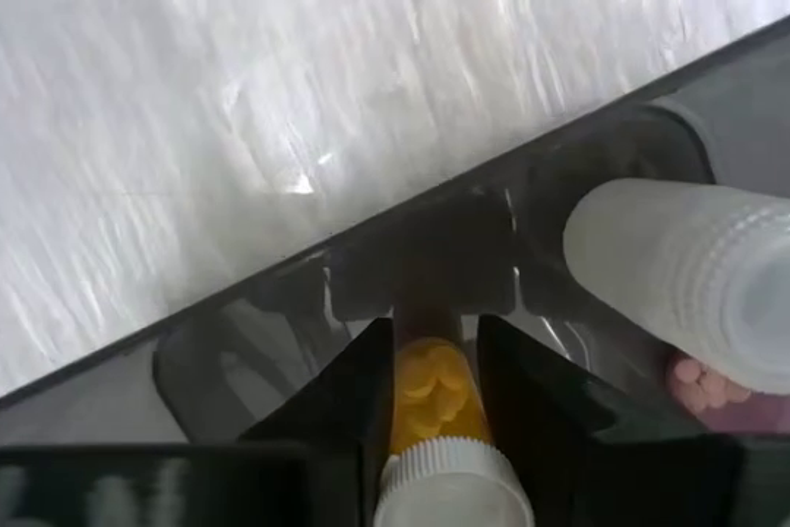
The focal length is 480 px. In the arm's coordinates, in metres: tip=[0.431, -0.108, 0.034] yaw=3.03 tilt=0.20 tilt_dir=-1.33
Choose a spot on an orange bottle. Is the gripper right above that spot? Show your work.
Orange bottle: at (433, 394)
Where the gripper would land: (444, 343)
Offset right in the image ≈ -0.003 m
Offset up in the image ≈ -0.002 m
Image right, in the arm's axes = (cos(yaw), sin(yaw)) = (cos(3.03), sin(3.03)) = (-0.994, 0.111)
Image up, in the arm's axes = (-sin(yaw), cos(yaw)) = (-0.111, -0.994)
Move = offset right × image right + offset up × image up = -0.003 × (-0.994, 0.111) + (-0.002) × (-0.111, -0.994) = (0.003, 0.002) m
New position = tip + move = (0.431, -0.108) + (0.003, 0.002) = (0.434, -0.106) m
Length of the move = √(0.003² + 0.002²) = 0.004 m
Lined up (within 0.02 m)? 0.004 < 0.02, so yes
